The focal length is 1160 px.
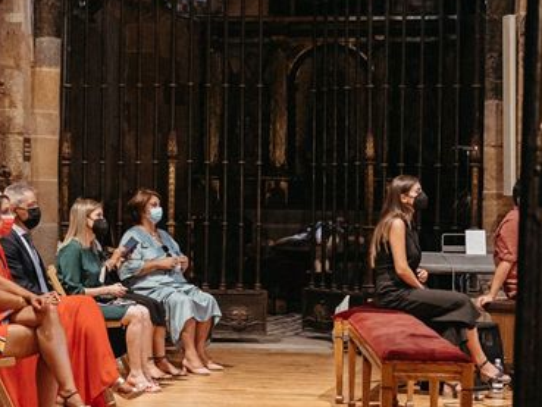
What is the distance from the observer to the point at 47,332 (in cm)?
541

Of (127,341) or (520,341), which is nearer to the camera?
(520,341)

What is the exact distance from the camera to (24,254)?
607 centimetres

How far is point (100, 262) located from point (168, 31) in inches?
254

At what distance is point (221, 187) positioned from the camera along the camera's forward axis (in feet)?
43.3

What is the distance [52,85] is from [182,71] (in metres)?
3.78

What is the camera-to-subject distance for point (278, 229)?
13138 millimetres

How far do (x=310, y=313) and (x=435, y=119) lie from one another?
447 cm

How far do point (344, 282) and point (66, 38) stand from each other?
325 cm

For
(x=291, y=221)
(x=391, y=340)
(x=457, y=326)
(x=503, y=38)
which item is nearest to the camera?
(x=391, y=340)

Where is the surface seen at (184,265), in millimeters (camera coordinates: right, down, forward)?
(-598, 426, 7992)

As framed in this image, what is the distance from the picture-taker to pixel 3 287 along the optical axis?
17.8ft

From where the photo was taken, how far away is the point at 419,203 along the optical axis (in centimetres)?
683

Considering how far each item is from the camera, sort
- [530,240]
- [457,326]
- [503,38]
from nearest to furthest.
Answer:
[530,240], [457,326], [503,38]

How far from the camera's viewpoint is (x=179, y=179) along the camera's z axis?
42.8 feet

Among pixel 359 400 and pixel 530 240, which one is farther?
pixel 359 400

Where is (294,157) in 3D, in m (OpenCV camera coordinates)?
(0.27, -0.52, 13.47)

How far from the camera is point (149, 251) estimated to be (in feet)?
25.7

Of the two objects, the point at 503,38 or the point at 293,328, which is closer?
the point at 503,38

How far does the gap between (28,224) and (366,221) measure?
156 inches

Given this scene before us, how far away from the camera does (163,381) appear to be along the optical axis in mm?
7652

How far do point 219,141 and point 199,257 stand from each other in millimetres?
1716

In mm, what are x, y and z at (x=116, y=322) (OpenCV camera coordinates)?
(-973, 751, 7271)
